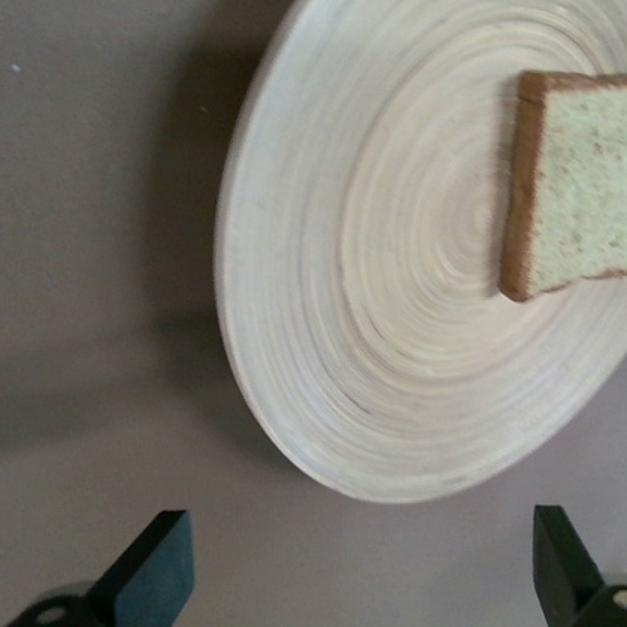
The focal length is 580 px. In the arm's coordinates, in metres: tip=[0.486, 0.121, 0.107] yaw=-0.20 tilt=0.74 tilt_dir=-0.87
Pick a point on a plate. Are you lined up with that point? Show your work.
Plate: pixel (388, 369)
Where the gripper would land if lowered straight down: (257, 388)
Offset right in the image ≈ 0.074 m
Offset up in the image ≈ -0.037 m (measured parallel to the ground, though from here the point appears above the landing spot)
Image right, in the arm's axes = (cos(yaw), sin(yaw)) = (cos(-0.20), sin(-0.20)) = (0.980, -0.199)
Image up, in the arm's axes = (-sin(yaw), cos(yaw)) = (0.199, 0.980)
Move = offset right × image right + offset up × image up = 0.074 × (0.980, -0.199) + (-0.037) × (0.199, 0.980) = (0.065, -0.051) m
Goal = tip + move = (0.486, 0.121) + (0.065, -0.051) = (0.551, 0.070) m
Distance to move = √(0.065² + (-0.051)²) = 0.083 m
Lined up (within 0.02 m)? 0.083 ≥ 0.02, so no
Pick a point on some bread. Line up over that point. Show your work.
Bread: pixel (624, 158)
Where the gripper would land if lowered straight down: (257, 388)
Offset right in the image ≈ 0.208 m
Offset up in the image ≈ 0.050 m
Image right, in the arm's axes = (cos(yaw), sin(yaw)) = (cos(-0.20), sin(-0.20)) = (0.980, -0.199)
Image up, in the arm's axes = (-sin(yaw), cos(yaw)) = (0.199, 0.980)
Move = offset right × image right + offset up × image up = 0.208 × (0.980, -0.199) + 0.050 × (0.199, 0.980) = (0.214, 0.008) m
Goal = tip + move = (0.486, 0.121) + (0.214, 0.008) = (0.700, 0.129) m
Distance to move = √(0.214² + 0.008²) = 0.214 m
Lined up already (within 0.02 m)? 0.214 ≥ 0.02, so no
